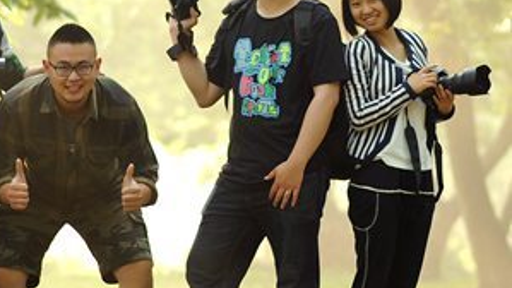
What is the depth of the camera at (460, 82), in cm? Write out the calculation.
Endpoints: (437, 84), (490, 77)
Real size: about 19.4 cm
Apparent size = sqrt((490 - 437)^2 + (84 - 77)^2) = 53 px
Focal length: about 2020 px
Depth = focal length * real size / apparent size = 2020 * 19.4 / 53 = 739.4 cm
